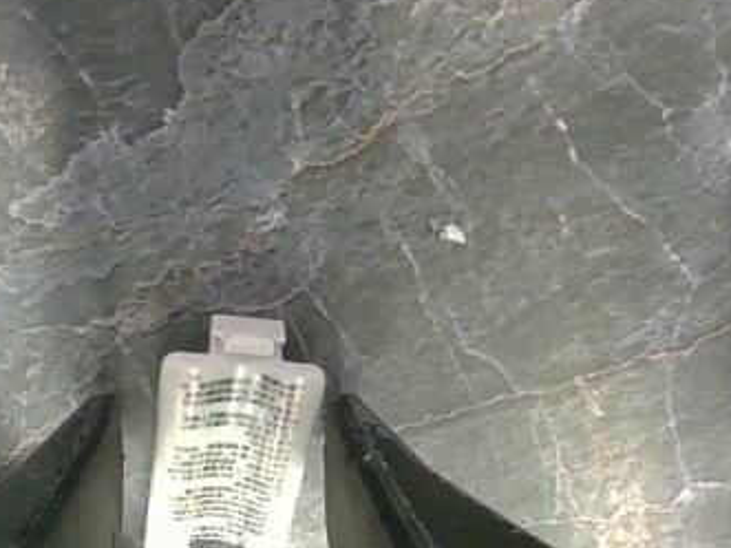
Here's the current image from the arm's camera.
Input: farther from camera: point column 230, row 78 than point column 590, row 321? True or false?
Output: False.
Input: How much distance separates the camera from point column 376, row 319?
Output: 14.3 centimetres.
Input: Which sits in front relative to the camera, point column 232, row 420 or point column 126, row 91?
Output: Point column 126, row 91.
Input: Camera distance of point column 392, row 120?
Output: 12.7 centimetres.
Input: depth of point column 259, row 440
Output: 14.4 centimetres.
Input: How much is the distance from point column 392, row 120 to point column 232, row 420?
Output: 5.0 centimetres.
